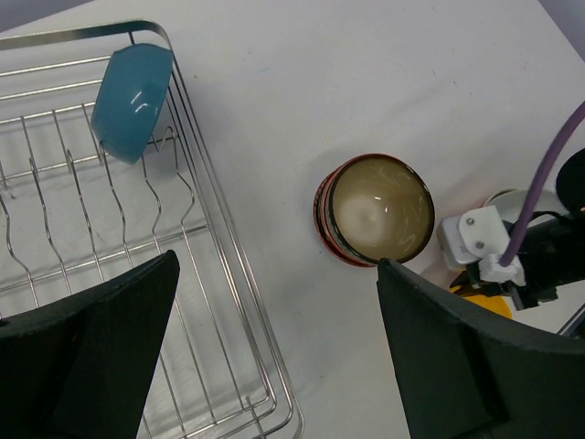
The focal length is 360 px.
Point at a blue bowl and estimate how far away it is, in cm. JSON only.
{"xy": [134, 84], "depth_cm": 29.8}
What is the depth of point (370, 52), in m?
0.518
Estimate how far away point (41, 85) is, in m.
0.406
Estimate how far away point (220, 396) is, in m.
0.380
